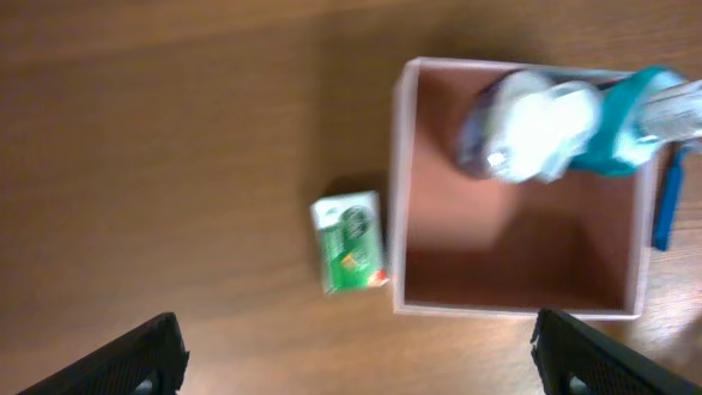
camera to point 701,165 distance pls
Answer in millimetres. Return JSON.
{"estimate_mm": 377}
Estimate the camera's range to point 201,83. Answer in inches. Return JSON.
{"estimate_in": 15.0}
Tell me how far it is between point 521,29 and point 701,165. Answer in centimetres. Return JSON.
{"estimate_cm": 23.0}
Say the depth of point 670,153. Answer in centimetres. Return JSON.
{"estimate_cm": 37.6}
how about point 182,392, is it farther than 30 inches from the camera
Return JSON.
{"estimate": false}
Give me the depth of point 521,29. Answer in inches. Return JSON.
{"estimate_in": 14.7}
